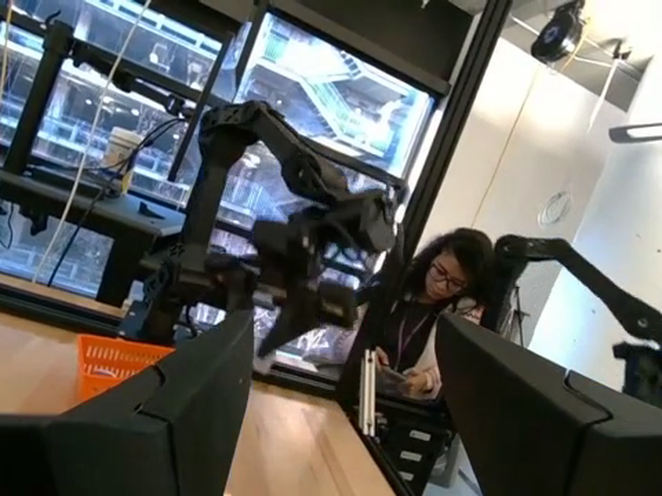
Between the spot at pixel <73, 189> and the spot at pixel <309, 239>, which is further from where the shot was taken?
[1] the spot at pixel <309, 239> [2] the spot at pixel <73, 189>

[2]

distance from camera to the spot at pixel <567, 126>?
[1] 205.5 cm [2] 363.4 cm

[2]

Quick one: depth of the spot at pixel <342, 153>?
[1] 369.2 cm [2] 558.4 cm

[1]

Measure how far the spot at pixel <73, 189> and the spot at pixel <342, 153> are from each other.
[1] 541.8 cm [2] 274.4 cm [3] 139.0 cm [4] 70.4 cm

[2]

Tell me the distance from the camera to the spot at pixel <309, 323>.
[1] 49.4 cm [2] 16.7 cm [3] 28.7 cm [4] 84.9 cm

[1]

